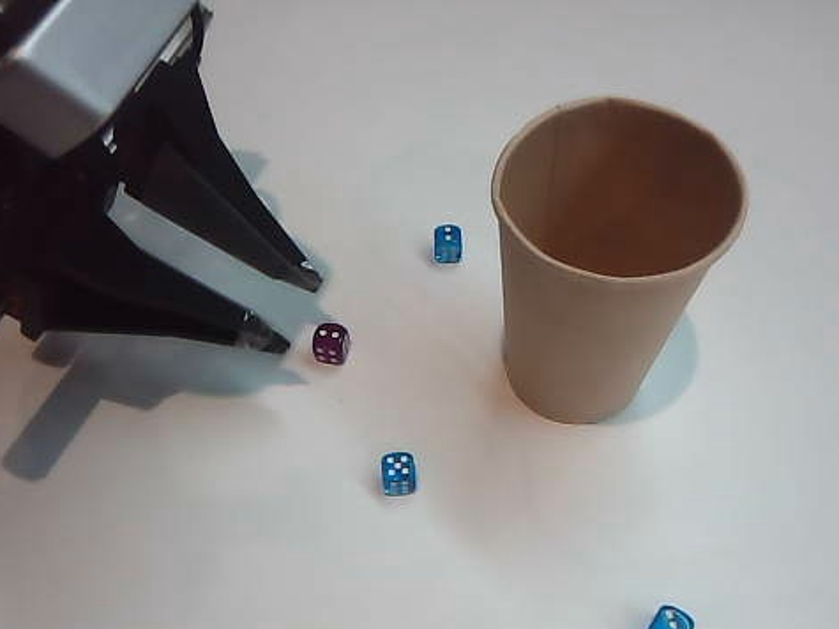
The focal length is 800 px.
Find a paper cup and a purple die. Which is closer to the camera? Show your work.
Paper cup: pixel (617, 195), depth ≈ 27.9 cm
Purple die: pixel (331, 336), depth ≈ 30.9 cm
Compare the depths: 27.9 < 30.9
Closer to the camera: paper cup
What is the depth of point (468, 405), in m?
0.307
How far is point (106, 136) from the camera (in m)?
0.262
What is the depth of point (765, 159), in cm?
37.8
